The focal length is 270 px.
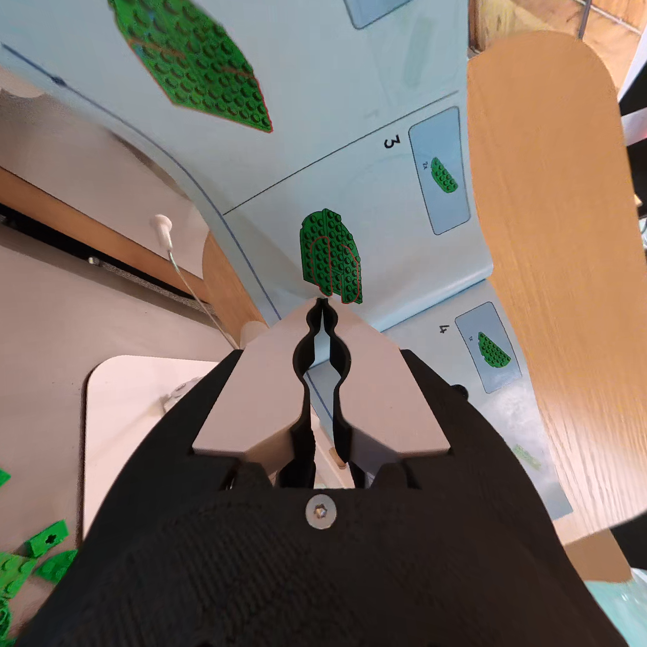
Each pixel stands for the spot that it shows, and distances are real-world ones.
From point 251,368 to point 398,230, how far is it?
4.19 inches

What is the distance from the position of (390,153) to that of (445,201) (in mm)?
38

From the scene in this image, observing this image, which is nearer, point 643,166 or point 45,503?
point 45,503

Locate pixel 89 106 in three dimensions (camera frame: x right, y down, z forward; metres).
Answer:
(-0.090, -0.083, 0.104)

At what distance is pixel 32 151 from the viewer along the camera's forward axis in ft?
0.644

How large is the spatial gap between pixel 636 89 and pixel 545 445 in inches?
17.07

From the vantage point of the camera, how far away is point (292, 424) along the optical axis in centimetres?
7.0

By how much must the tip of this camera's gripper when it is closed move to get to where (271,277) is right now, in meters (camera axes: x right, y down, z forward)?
(-0.028, -0.011, -0.008)

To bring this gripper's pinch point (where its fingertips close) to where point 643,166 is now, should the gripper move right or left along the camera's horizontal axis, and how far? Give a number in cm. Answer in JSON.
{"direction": "right", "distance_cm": 41.8}

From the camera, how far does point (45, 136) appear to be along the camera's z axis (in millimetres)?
209

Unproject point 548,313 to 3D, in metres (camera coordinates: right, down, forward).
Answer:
(0.134, -0.006, 0.162)

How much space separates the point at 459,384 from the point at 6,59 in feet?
0.805

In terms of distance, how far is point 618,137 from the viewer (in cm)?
13.9

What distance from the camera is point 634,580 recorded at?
7.564ft

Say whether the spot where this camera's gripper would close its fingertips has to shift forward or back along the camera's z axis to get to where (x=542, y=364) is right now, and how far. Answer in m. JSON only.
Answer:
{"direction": "forward", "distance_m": 0.019}

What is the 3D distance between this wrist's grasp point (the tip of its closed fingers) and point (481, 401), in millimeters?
119

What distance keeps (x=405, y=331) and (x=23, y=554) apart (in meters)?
0.258

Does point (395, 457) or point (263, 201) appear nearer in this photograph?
point (395, 457)

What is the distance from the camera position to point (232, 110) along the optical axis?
11.1 cm

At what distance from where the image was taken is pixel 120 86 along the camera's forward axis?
0.334ft

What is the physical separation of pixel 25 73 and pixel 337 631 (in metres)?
0.177

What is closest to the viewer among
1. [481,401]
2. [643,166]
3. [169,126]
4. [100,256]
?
[169,126]

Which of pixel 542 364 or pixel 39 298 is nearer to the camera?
pixel 542 364

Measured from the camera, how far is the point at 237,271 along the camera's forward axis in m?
0.143

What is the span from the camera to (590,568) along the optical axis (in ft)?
3.211

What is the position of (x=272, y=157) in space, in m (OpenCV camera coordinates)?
(-0.024, -0.080, 0.130)

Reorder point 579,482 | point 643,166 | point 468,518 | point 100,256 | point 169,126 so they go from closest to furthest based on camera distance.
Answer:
point 468,518 < point 169,126 < point 579,482 < point 100,256 < point 643,166
